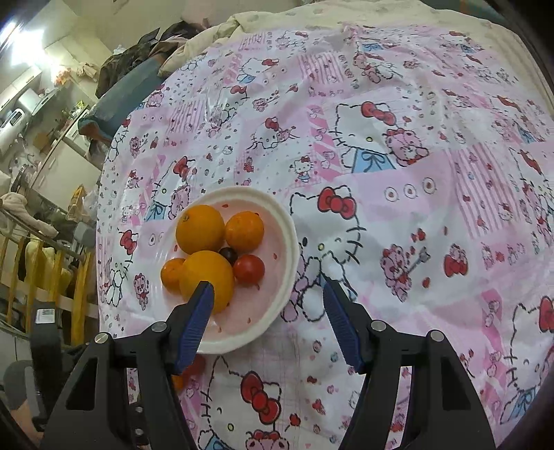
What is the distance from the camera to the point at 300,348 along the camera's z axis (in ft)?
0.54

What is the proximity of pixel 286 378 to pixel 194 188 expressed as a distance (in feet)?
0.91

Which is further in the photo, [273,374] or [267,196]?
[267,196]

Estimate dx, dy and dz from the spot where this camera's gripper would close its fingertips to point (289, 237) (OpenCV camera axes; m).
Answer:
(0.019, -0.029, 0.072)

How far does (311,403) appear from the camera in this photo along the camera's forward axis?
0.438 feet

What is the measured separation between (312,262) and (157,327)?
15.3 centimetres

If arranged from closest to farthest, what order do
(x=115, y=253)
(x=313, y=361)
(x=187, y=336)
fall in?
(x=187, y=336)
(x=313, y=361)
(x=115, y=253)

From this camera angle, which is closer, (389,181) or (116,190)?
(389,181)

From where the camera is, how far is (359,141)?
229mm

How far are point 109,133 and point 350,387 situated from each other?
25.47 inches

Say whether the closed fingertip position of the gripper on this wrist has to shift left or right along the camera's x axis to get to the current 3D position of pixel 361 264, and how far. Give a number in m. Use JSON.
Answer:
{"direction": "right", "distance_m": 0.081}

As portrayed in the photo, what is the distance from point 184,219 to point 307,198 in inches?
5.49

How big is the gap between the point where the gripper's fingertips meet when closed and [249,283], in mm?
81

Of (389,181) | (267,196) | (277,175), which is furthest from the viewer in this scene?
(277,175)

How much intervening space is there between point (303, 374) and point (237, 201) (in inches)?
7.98

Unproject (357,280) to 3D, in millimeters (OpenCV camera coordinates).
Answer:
(78, 44, 172)

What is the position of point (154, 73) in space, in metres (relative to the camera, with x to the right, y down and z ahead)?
(-0.406, -0.559, 0.528)

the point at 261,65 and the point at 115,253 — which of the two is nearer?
the point at 115,253

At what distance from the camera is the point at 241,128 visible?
0.31m

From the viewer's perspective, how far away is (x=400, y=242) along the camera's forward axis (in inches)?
6.56

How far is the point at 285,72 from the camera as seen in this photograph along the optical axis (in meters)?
0.33

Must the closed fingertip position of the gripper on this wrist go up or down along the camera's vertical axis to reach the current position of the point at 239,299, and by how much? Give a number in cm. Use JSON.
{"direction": "down", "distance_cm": 3.7}

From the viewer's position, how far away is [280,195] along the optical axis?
0.24 m

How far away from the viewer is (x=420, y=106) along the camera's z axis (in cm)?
19.9

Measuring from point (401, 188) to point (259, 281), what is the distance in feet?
0.58

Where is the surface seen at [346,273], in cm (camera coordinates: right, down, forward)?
(6.9, 3.8, 17.7)

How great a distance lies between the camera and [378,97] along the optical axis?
23.7cm
